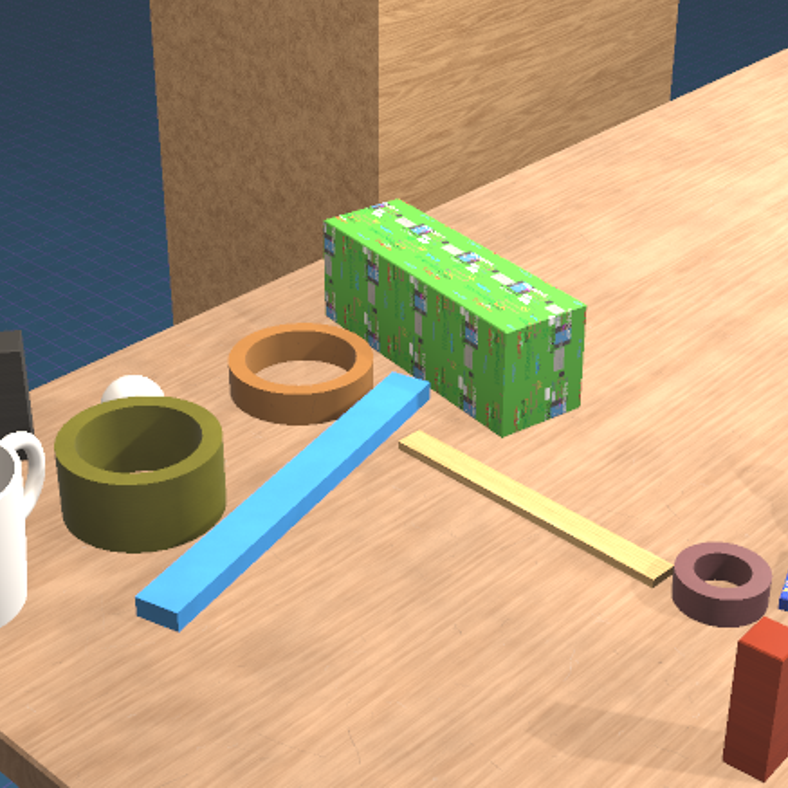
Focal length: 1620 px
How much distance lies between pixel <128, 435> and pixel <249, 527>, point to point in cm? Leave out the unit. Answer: 11.3
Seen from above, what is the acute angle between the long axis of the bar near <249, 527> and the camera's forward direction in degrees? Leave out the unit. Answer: 30
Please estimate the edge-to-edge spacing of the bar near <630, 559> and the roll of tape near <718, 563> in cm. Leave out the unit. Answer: 0.4
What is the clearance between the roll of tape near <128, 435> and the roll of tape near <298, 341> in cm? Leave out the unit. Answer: 6.8
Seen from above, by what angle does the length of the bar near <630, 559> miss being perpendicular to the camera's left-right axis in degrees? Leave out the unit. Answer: 45
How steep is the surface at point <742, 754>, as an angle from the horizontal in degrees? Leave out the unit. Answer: 90
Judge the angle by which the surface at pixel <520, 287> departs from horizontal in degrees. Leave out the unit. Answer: 0
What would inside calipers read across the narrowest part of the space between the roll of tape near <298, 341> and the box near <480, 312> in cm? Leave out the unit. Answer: 2.1
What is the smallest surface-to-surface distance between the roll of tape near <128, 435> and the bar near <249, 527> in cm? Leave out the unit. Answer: 1.2
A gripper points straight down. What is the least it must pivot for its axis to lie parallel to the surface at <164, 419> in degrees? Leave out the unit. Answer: 0
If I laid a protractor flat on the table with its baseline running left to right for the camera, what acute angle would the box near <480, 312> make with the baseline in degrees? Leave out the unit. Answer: 55
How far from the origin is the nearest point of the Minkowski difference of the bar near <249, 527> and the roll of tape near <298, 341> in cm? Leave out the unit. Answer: 0.5
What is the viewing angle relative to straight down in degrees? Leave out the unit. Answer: 59
